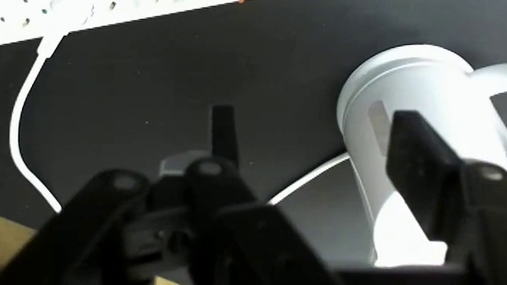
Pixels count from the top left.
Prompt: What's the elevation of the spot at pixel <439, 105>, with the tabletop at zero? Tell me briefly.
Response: Relative to the tabletop, the height of the spot at pixel <439, 105> is 10.1 centimeters.

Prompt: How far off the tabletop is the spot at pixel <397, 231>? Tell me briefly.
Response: The spot at pixel <397, 231> is 17.9 centimeters above the tabletop.

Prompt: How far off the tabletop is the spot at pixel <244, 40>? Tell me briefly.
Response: Measured up from the tabletop, the spot at pixel <244, 40> is at 0.0 centimeters.

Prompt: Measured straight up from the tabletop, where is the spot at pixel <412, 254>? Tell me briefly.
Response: Relative to the tabletop, the height of the spot at pixel <412, 254> is 18.1 centimeters.

